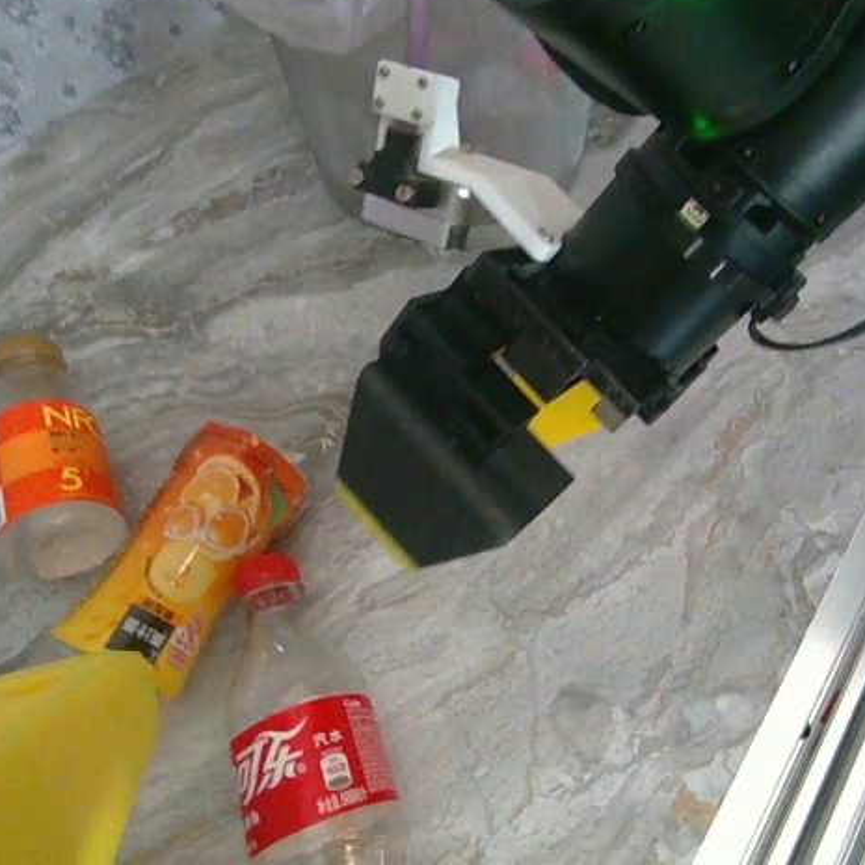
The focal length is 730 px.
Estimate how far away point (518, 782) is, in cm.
33.3
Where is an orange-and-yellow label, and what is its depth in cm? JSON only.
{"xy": [183, 551], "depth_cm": 33.8}
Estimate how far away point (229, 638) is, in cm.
37.2
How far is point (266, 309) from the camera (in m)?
0.496
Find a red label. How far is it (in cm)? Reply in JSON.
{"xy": [315, 763], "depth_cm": 28.3}
